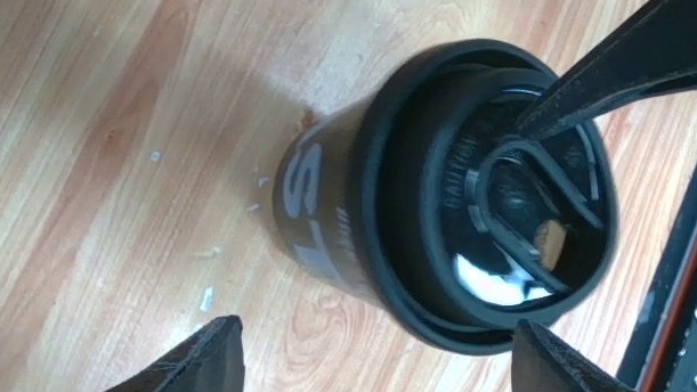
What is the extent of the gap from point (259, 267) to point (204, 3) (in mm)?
97

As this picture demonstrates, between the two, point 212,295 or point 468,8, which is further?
point 468,8

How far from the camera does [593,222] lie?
204mm

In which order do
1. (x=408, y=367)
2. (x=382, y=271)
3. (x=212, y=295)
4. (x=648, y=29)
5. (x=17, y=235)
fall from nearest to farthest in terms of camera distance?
(x=648, y=29) < (x=382, y=271) < (x=17, y=235) < (x=212, y=295) < (x=408, y=367)

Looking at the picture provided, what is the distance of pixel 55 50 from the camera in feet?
0.81

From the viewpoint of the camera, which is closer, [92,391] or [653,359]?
[92,391]

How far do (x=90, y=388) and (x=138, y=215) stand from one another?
6.1cm

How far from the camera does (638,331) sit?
391mm

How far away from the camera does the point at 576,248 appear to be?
207 mm

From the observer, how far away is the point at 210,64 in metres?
0.27

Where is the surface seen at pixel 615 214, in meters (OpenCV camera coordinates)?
(0.076, 0.006, 0.207)

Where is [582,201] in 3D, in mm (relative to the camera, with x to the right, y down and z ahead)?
(65, 2, 202)

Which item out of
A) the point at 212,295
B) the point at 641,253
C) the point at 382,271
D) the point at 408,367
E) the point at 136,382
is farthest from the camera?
the point at 641,253

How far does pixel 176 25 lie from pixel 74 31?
34 millimetres

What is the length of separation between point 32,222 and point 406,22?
0.16 meters

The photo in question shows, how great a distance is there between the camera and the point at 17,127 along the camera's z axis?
0.797 feet

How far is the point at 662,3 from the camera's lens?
0.13 meters

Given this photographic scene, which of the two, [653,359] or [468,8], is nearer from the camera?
[468,8]

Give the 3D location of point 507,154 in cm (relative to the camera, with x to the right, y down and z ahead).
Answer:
(4.2, -1.1, 19.3)

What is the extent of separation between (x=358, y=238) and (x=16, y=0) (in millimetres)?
141

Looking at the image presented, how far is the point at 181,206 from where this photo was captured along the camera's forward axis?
26.7cm

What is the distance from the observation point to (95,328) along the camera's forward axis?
25.3cm

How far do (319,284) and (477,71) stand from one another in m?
0.12
